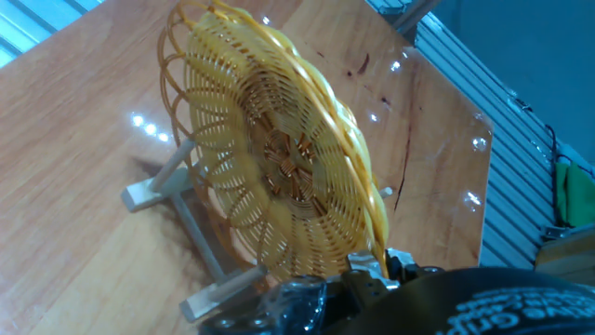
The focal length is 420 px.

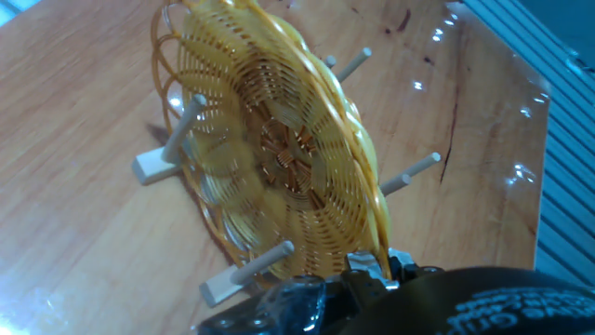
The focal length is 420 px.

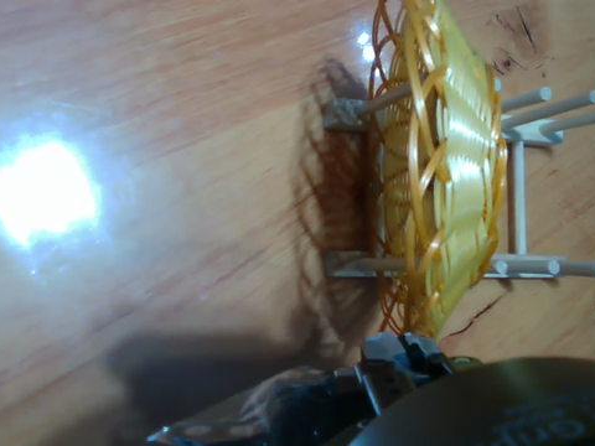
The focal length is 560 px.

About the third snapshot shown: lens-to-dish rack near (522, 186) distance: 18 in
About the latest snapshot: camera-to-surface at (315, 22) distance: 17 in
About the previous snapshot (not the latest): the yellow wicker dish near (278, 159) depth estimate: 10 in
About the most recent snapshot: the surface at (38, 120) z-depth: 14 in
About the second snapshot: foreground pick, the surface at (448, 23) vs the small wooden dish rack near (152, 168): the small wooden dish rack near (152, 168)
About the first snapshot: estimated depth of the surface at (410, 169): 25 in
